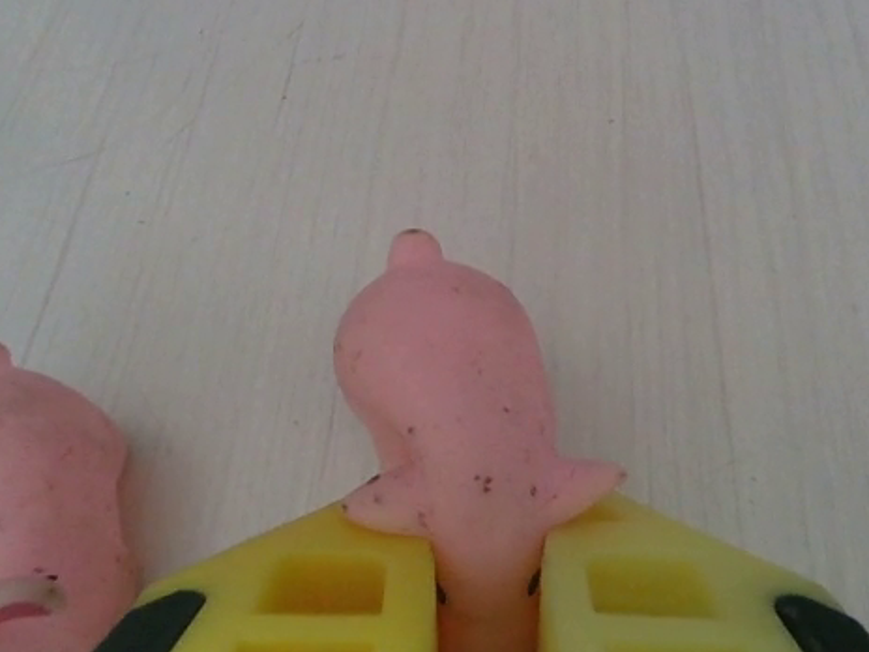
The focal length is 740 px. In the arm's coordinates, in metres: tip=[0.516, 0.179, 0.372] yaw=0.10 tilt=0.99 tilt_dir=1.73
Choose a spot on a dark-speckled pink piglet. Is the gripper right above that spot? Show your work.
Dark-speckled pink piglet: pixel (442, 383)
Going straight down, the gripper lands at: (490, 514)
Gap right in the picture ~ -0.003 m
Gap up in the picture ~ 0.009 m
Picture right, in the arm's axes = (cos(yaw), sin(yaw)) = (cos(0.10), sin(0.10)) = (0.995, 0.100)
Picture up, in the arm's axes = (-sin(yaw), cos(yaw)) = (-0.100, 0.995)
Move = gap right * picture right + gap up * picture up = -0.003 * (0.995, 0.100) + 0.009 * (-0.100, 0.995) = (-0.004, 0.009) m
Goal = tip + move = (0.516, 0.179) + (-0.004, 0.009) = (0.512, 0.188) m
Length of the move = sqrt((-0.004)**2 + 0.009**2) = 0.010 m
Lined up (within 0.02 m)? 0.010 < 0.02, so yes
